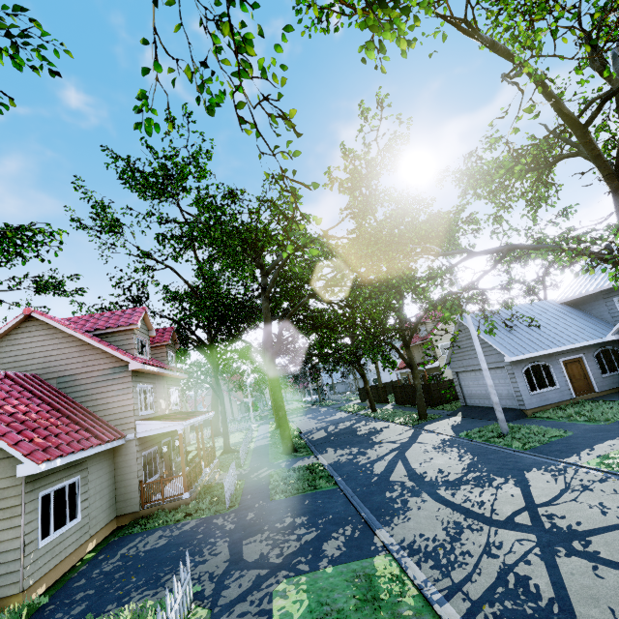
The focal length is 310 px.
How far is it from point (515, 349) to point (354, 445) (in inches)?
437

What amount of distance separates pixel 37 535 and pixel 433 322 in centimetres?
3518

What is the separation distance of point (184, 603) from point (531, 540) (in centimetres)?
730

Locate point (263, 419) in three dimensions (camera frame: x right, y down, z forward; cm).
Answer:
(-798, 1908, 5378)

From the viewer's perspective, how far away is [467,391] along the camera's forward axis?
22109 mm

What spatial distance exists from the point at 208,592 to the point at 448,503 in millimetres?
6769

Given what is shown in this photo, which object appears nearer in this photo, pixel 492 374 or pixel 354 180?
pixel 354 180

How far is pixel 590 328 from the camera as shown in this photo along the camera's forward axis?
19.3 m

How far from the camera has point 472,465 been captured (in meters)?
11.8

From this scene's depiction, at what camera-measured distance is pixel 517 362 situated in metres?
17.8

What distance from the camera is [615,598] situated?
487cm

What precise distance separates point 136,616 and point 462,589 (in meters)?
6.21

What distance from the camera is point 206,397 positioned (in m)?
68.1

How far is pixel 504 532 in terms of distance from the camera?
717 centimetres

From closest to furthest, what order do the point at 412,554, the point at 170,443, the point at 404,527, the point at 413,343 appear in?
the point at 412,554, the point at 404,527, the point at 170,443, the point at 413,343

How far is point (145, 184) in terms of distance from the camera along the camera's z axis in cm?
2173

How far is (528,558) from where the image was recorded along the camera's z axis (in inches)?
242

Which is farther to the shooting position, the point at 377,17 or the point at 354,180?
the point at 354,180

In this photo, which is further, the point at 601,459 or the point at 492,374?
the point at 492,374

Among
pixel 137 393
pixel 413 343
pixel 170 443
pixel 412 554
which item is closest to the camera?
pixel 412 554

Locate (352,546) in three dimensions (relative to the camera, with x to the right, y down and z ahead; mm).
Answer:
(1084, 5982, 7797)

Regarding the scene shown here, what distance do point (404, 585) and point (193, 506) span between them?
31.9 ft

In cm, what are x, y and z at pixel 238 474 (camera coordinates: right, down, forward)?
(-397, 921, 1728)
